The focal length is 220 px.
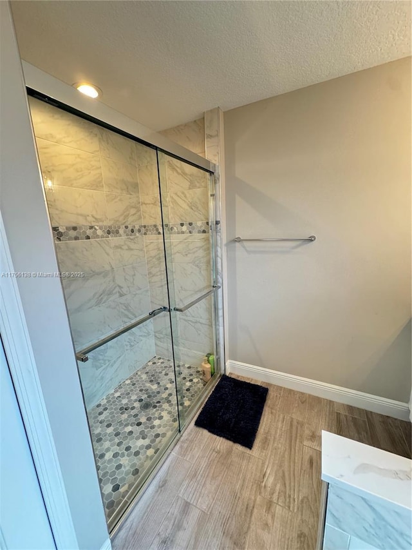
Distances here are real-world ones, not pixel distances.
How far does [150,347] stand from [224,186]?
1.77 m

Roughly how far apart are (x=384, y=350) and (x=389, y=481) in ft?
3.87

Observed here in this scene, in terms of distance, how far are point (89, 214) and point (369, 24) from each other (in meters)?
1.94

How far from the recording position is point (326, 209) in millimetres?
1499

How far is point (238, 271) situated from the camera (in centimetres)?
189

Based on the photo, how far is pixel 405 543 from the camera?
21.8 inches

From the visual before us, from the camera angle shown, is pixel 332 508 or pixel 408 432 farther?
pixel 408 432

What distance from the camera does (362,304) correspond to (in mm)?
1511

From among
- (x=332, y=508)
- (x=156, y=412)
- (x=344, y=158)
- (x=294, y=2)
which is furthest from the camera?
(x=156, y=412)

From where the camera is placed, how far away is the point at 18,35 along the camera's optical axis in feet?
3.26

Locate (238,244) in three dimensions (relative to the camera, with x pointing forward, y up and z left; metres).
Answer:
(1.84, 0.26, -0.28)

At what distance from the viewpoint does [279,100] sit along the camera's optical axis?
1.51 metres

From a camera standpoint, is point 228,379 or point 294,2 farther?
point 228,379

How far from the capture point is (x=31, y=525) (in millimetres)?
714

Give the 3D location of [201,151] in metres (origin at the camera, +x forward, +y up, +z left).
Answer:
(1.83, 1.04, 0.04)

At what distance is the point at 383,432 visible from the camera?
145 cm

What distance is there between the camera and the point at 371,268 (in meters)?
1.45

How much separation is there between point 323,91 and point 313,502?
236cm

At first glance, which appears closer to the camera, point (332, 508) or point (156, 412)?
point (332, 508)

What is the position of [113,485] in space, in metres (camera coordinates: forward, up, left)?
(1.21, -1.18, 0.52)

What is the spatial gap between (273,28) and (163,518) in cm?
242

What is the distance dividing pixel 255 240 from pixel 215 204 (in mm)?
451

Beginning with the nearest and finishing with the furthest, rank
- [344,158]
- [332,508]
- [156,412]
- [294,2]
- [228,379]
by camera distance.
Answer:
[332,508]
[294,2]
[344,158]
[156,412]
[228,379]
